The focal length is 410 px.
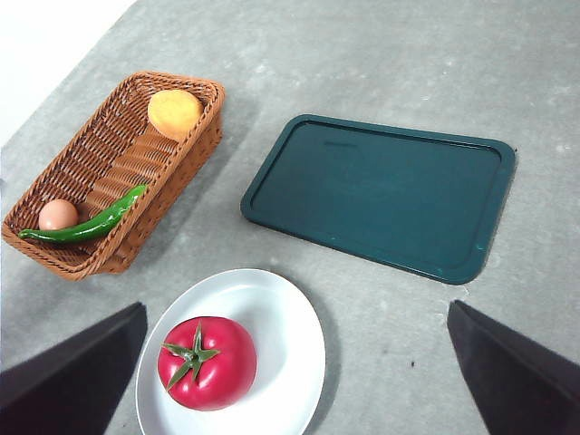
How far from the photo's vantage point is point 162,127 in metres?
0.525

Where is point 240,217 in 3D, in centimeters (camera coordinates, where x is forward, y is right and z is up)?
(47.9, -6.7, -0.2)

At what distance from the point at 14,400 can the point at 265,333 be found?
0.328m

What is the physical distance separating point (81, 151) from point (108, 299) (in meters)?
0.216

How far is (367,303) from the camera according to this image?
0.379m

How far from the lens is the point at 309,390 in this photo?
34.7 centimetres

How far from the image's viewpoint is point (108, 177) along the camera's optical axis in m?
0.579

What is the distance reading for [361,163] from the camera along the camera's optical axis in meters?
0.460

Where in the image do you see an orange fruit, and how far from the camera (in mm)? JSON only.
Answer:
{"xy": [174, 112], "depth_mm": 511}

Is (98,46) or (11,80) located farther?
(98,46)

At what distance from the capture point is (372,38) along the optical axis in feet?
1.879

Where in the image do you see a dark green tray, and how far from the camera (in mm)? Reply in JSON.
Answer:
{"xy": [381, 194], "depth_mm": 431}

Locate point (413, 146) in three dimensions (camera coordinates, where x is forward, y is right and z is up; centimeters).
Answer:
(45.1, 12.8, 7.7)

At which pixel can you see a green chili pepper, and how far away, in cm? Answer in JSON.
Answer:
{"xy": [91, 222], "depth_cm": 49.5}

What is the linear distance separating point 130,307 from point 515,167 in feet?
1.302

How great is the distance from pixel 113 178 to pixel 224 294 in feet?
0.889

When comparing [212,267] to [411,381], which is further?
[212,267]

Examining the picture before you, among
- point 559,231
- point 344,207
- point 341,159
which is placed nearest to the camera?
point 559,231

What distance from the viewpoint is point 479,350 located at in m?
0.103

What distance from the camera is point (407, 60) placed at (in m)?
0.530

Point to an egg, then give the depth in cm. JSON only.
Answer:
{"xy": [57, 215], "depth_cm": 50.8}
